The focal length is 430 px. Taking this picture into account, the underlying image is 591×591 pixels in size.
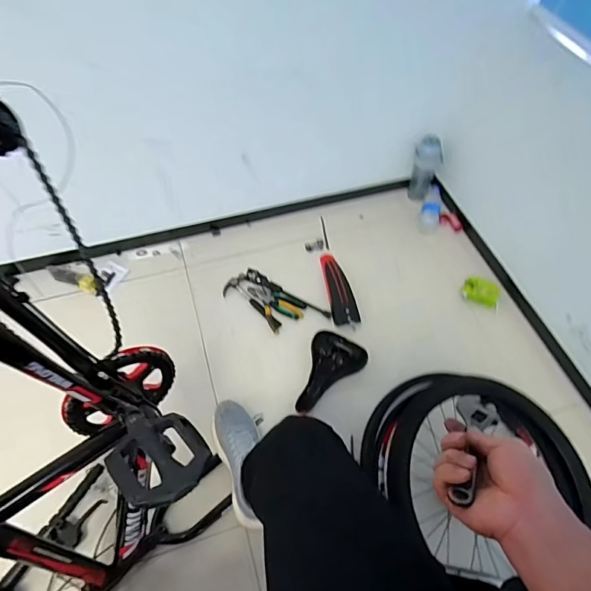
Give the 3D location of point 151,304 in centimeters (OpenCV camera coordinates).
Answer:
(-42.6, 3.1, 131.7)

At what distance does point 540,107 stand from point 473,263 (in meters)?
0.497

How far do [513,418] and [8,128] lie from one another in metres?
1.122

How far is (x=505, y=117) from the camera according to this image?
3.734 feet

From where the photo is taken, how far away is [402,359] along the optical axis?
1196 millimetres

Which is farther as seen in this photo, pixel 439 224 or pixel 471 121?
pixel 439 224

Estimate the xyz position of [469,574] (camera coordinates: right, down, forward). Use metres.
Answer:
(0.201, 0.323, 0.474)

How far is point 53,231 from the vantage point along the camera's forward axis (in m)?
1.285

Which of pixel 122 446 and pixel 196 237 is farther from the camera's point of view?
pixel 196 237

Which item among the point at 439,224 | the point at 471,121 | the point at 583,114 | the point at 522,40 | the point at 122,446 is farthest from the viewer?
the point at 439,224

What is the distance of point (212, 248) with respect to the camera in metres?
1.443

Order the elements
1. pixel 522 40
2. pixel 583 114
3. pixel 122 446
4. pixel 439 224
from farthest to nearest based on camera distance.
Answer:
pixel 439 224 > pixel 522 40 > pixel 583 114 > pixel 122 446

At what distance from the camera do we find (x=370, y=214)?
4.930 ft

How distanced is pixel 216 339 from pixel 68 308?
1.499 feet

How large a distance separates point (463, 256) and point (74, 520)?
4.258ft

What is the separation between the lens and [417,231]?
1451mm

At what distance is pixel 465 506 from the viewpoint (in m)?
0.382

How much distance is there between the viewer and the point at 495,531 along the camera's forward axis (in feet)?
1.164

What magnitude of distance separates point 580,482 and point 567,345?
363mm

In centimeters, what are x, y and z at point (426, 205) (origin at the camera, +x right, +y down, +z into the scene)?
(44.6, -30.0, 146.1)

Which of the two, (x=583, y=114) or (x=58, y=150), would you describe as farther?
(x=58, y=150)

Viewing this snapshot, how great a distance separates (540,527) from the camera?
0.340 metres

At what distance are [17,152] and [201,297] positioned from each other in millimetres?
931
